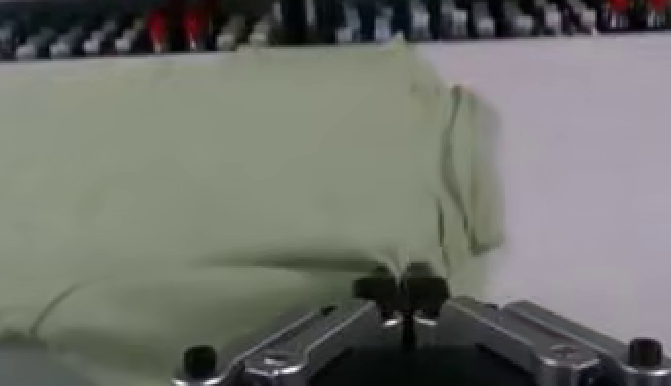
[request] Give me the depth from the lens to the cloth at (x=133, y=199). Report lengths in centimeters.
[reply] 47.3
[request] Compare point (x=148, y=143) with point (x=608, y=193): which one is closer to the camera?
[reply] point (x=608, y=193)
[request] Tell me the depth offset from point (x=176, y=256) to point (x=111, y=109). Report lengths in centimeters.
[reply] 19.0
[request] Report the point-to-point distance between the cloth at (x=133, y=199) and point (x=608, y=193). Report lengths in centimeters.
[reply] 31.8
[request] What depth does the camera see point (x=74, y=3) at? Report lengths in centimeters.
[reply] 165.1
